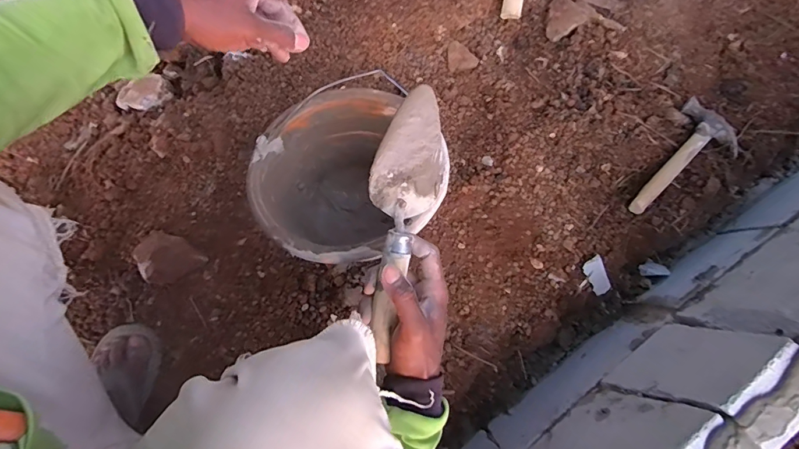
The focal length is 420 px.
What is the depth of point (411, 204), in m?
0.412
